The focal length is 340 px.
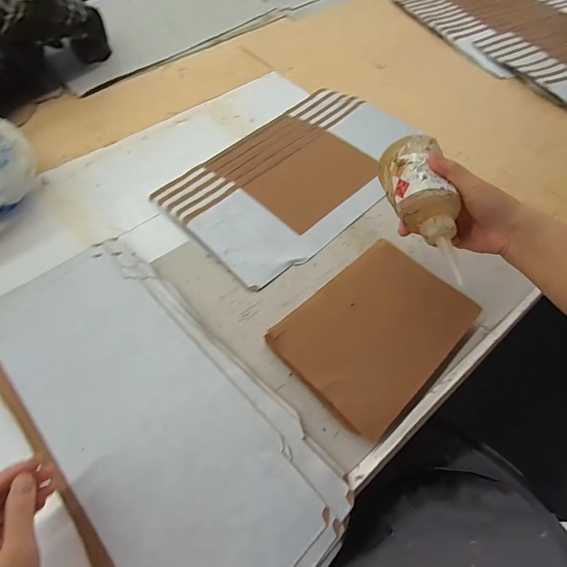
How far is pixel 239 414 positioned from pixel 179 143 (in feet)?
1.58

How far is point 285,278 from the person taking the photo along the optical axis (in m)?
0.45

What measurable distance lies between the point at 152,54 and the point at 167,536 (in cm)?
88.1

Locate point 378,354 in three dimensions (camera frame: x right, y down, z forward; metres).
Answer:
(0.108, 0.081, 0.380)

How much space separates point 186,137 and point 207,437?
0.51m

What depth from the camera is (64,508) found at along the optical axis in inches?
12.51

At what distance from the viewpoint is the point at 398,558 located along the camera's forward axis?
0.24 meters

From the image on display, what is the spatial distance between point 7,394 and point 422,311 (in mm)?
484

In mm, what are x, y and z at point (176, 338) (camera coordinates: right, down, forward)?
(-127, 65, 399)

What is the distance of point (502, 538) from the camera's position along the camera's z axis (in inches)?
8.39

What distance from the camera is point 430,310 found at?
1.322 feet

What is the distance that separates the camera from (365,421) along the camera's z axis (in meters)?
0.34

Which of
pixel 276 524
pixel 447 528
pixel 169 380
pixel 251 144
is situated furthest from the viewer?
pixel 251 144

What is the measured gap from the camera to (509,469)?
0.44 meters

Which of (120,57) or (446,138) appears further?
(120,57)

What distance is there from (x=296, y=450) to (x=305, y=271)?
223 millimetres

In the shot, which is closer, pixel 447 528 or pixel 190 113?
pixel 447 528

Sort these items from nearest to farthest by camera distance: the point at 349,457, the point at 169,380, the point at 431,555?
the point at 431,555 < the point at 349,457 < the point at 169,380

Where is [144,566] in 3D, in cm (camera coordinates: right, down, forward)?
(-12.0, 24.3, 28.8)

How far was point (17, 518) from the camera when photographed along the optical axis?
0.26m

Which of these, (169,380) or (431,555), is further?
(169,380)

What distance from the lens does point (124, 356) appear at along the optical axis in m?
0.39

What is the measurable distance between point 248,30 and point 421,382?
852mm
